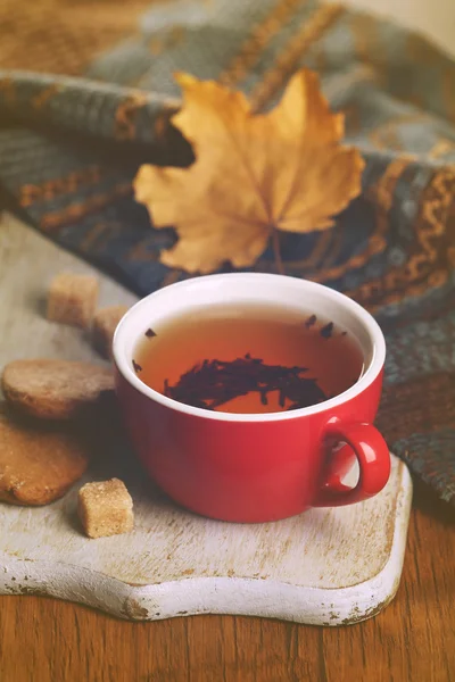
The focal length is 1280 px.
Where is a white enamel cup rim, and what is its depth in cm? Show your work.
Location: (245, 284)
Edges: (115, 334), (383, 339)
Size in the image = sqrt((383 - 115)^2 + (339 - 334)^2) = 268 px
Real size: about 9.8 cm
Distance = focal length * real size / size in the image = 1280 * 9.8 / 268 = 46.8 cm
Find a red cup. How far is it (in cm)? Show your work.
Location: (257, 441)
Edges: (114, 359), (389, 466)
Size in the image = sqrt((389 - 114)^2 + (466 - 359)^2) = 295 px
Real size: about 9.9 cm
Distance = focal length * real size / size in the image = 1280 * 9.9 / 295 = 43.0 cm
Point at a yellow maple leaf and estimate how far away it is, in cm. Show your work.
Location: (250, 174)
Edges: (155, 224), (341, 124)
Size in the image = sqrt((341 - 155)^2 + (224 - 124)^2) = 211 px
Real size: about 9.5 cm
Distance = focal length * real size / size in the image = 1280 * 9.5 / 211 = 57.6 cm
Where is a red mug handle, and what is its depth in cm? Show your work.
Location: (345, 459)
Edges: (336, 506), (373, 426)
Size in the image = sqrt((373 - 336)^2 + (506 - 426)^2) = 88 px
Real size: about 2.9 cm
Distance = focal length * real size / size in the image = 1280 * 2.9 / 88 = 42.2 cm
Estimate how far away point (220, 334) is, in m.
0.481
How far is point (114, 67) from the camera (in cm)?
70.3
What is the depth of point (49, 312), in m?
0.557
